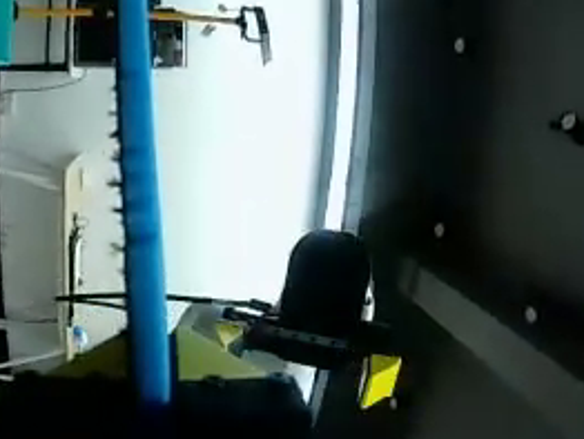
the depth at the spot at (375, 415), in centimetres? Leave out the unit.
410.5
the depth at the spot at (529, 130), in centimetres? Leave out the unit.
274.0
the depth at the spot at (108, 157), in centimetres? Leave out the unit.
299.0
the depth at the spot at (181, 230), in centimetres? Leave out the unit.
328.2
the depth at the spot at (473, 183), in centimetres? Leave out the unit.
325.5
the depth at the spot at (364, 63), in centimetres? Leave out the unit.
308.0
